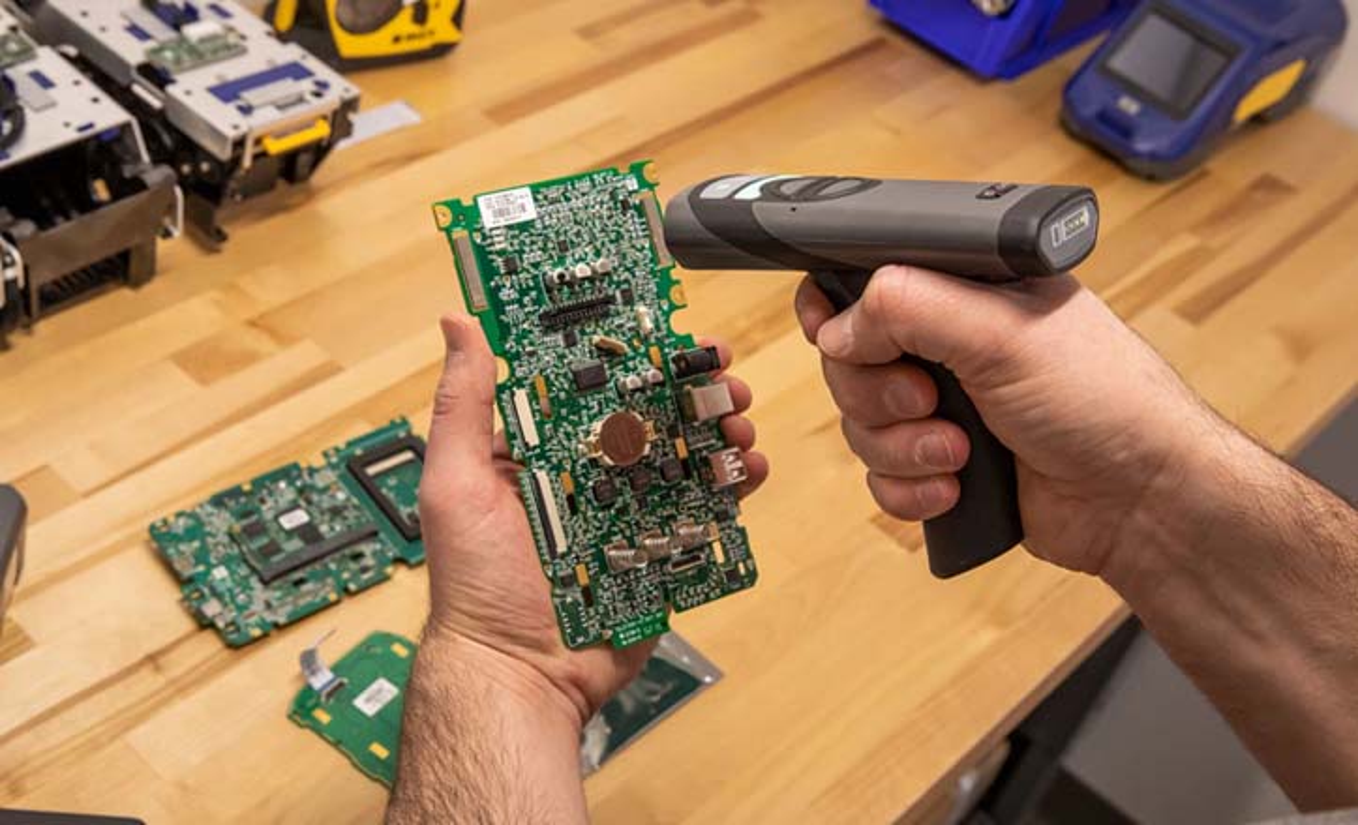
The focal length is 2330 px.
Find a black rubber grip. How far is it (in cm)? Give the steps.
Location: (978, 479)
Endpoints: (861, 272), (1000, 554)
Apparent size = √((1000 - 861)² + (554 - 272)²) = 314 px
Actual size ≈ 12.1 cm
Distance = focal length · actual size / apparent size = 2330 · 12.1 / 314 = 89.8 cm
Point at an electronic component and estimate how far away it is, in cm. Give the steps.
Location: (603, 400)
Endpoints: (546, 182), (663, 629)
Apparent size = √((663 - 546)² + (629 - 182)²) = 462 px
Actual size ≈ 17.9 cm
Distance = focal length · actual size / apparent size = 2330 · 17.9 / 462 = 90.3 cm
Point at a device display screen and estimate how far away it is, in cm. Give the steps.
Location: (1167, 64)
Endpoints: (1116, 47), (1218, 77)
Apparent size = √((1218 - 1116)² + (77 - 47)²) = 106 px
Actual size ≈ 6.1 cm
Distance = focal length · actual size / apparent size = 2330 · 6.1 / 106 = 134.1 cm
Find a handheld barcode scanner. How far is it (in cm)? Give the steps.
Location: (916, 239)
Endpoints: (784, 175), (1021, 539)
Apparent size = √((1021 - 784)² + (539 - 175)²) = 434 px
Actual size ≈ 15.6 cm
Distance = focal length · actual size / apparent size = 2330 · 15.6 / 434 = 83.8 cm
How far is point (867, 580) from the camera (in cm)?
104.3
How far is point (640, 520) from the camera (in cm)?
90.6
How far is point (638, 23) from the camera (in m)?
1.383
